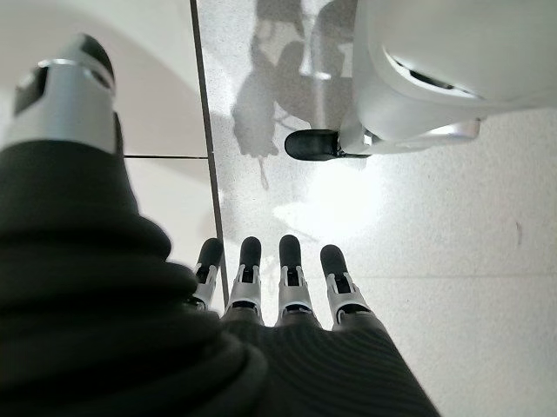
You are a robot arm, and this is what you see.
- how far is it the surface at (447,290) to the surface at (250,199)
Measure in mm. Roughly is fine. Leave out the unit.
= 470
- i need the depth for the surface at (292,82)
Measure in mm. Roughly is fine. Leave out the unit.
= 588
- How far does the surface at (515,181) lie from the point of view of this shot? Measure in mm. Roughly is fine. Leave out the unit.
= 559
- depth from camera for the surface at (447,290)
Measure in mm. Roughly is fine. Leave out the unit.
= 602
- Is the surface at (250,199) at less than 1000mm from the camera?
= yes
